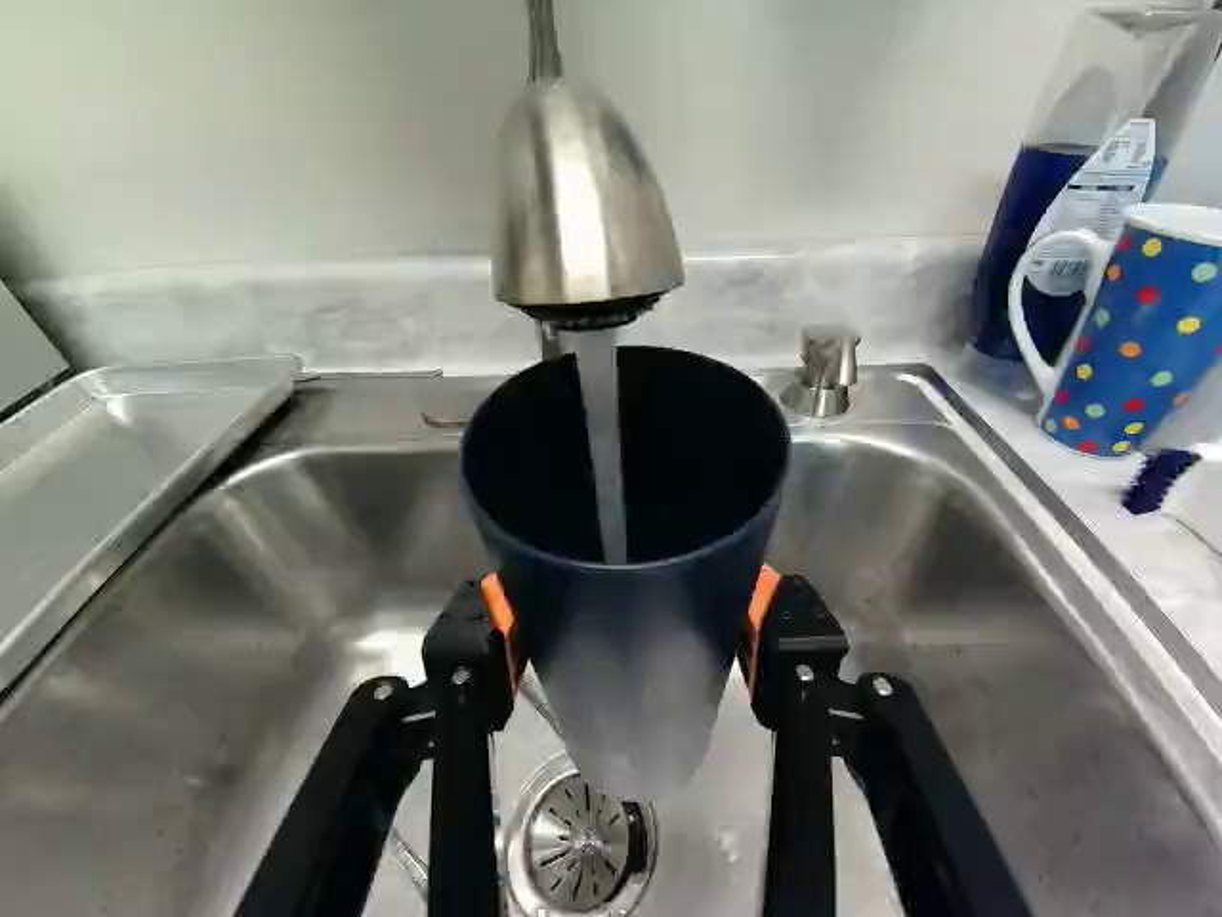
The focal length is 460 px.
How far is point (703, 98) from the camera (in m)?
0.331
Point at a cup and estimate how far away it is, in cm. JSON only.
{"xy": [1142, 342], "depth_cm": 25.9}
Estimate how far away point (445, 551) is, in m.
0.405
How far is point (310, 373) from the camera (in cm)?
42.7
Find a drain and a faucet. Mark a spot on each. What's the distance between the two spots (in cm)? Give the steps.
Drain: pixel (579, 845), depth: about 33.6 cm
Faucet: pixel (816, 392), depth: about 35.2 cm
Difference across the image: about 38.6 cm
Depth difference = 35.2 - 33.6 = 1.6 cm
Distance = sqrt(difference across the image^2 + depth difference^2) = sqrt(38.6^2 + 1.6^2) = 38.6 cm
